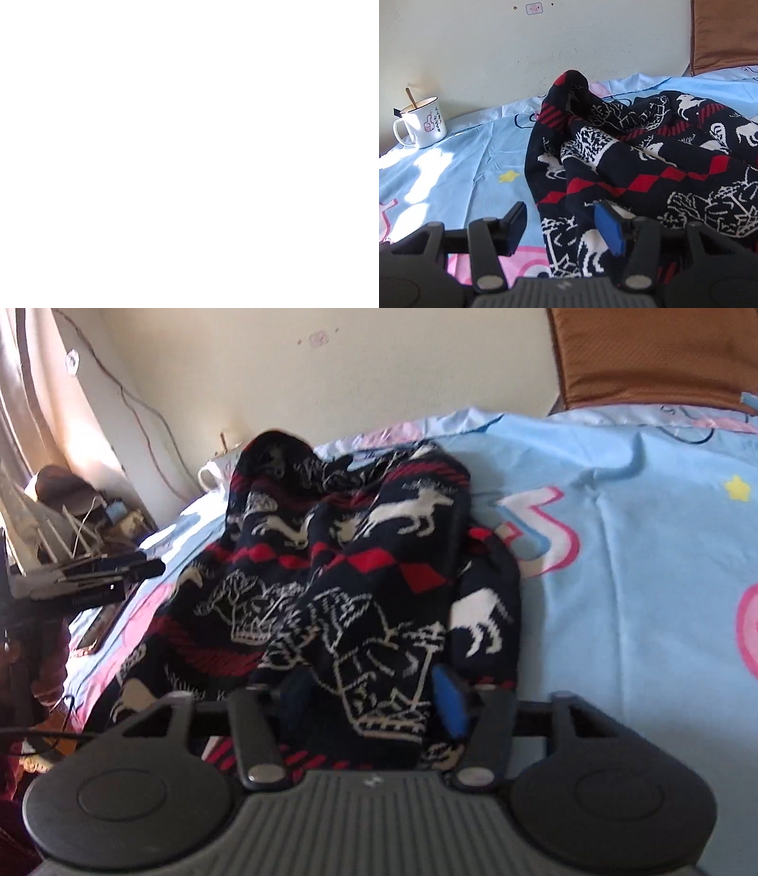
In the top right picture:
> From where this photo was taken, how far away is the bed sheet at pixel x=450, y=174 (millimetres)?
350
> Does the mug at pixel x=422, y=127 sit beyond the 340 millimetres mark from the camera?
Yes
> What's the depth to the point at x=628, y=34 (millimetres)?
518
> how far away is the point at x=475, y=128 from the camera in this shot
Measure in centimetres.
46
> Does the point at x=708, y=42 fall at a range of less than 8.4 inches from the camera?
No
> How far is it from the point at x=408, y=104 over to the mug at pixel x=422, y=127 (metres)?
0.13
